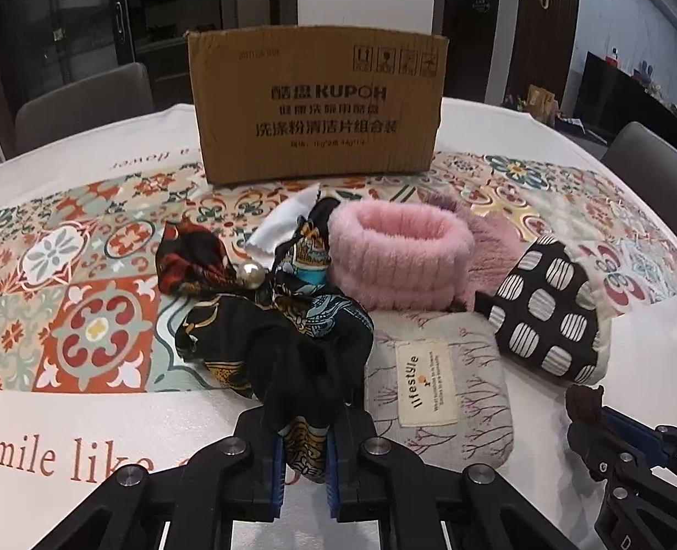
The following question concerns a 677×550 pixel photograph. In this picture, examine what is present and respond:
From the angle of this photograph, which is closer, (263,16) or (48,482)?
(48,482)

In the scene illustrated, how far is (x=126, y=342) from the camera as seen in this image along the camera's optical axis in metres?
0.18

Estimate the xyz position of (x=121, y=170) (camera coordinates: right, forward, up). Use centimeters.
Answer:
(-27.5, 35.6, 14.1)

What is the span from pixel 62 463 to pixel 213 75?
297 millimetres

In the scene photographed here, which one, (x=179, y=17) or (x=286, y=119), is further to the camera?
(x=179, y=17)

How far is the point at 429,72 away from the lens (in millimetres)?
267

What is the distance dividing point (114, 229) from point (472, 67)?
10.793 ft

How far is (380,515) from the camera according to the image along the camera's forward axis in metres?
0.06

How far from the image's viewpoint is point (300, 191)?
31.2 cm

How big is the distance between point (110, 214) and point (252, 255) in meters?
0.18

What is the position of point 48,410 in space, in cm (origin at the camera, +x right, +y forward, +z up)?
(-17.4, 13.6, -8.0)

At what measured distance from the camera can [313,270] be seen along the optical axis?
172 mm

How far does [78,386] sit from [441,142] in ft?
1.62

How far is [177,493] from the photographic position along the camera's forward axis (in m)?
0.06

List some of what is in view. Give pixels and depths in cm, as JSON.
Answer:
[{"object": "pink headband", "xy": [398, 251], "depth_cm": 17.4}, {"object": "cardboard box", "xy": [319, 104], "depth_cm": 27.2}, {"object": "dark patterned scarf", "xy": [275, 329], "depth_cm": 14.3}]

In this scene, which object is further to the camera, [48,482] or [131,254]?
[131,254]

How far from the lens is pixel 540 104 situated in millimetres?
1958

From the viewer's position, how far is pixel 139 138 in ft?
1.44
